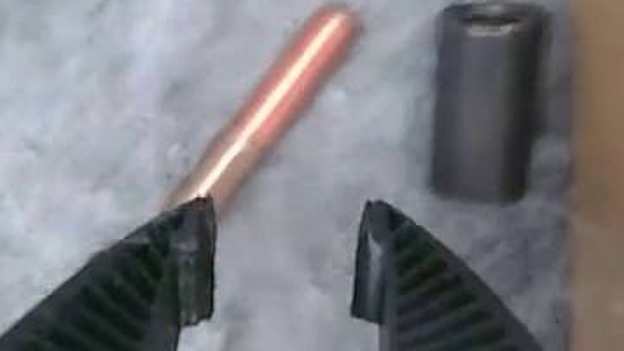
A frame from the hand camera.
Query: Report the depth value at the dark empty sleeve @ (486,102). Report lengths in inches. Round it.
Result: 5 in
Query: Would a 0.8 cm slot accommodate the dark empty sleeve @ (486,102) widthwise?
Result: No
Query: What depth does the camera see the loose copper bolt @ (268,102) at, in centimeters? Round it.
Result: 14 cm
